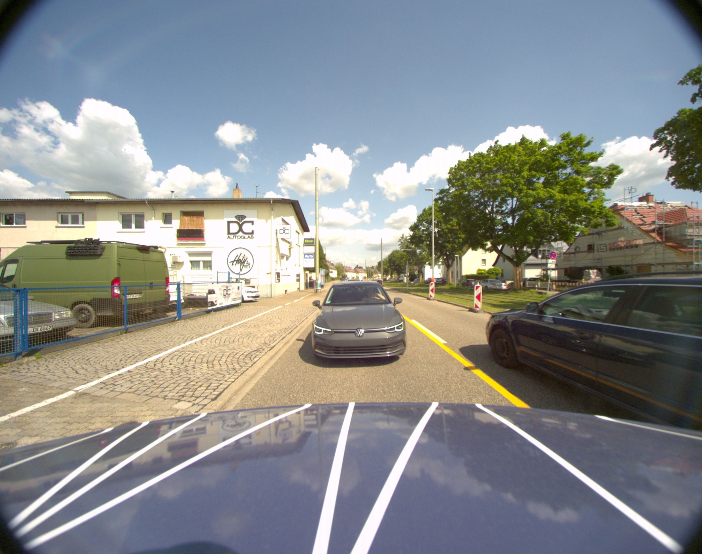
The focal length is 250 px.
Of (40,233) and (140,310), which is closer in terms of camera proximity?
(140,310)

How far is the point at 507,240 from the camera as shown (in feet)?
69.8

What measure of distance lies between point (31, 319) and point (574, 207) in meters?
28.4

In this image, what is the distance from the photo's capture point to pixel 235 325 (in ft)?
27.4

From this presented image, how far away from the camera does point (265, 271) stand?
60.1 ft

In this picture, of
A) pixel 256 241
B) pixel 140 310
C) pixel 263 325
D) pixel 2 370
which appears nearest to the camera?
pixel 2 370

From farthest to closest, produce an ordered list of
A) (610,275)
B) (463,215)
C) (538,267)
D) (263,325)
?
(538,267), (610,275), (463,215), (263,325)

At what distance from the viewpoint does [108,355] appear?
5.20 meters

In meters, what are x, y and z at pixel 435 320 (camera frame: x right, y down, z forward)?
(3.07, 1.52, 9.11)

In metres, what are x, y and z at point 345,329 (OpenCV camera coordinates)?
(-0.13, 0.85, 4.22)

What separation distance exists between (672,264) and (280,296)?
34.1 metres

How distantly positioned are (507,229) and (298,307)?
2262 centimetres

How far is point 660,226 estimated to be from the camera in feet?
74.3

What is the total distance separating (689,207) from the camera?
1092 inches

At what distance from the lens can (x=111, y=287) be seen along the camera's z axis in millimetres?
7039

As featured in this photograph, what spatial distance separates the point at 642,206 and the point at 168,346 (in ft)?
147

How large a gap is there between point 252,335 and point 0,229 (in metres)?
26.5

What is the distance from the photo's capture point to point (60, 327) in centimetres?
512

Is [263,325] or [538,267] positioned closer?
[263,325]

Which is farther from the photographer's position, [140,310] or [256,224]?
[256,224]

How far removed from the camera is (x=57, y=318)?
5480 millimetres

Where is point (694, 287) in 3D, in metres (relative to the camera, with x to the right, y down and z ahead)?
(15.76, 0.38, 11.37)

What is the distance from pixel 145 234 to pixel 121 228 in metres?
2.02
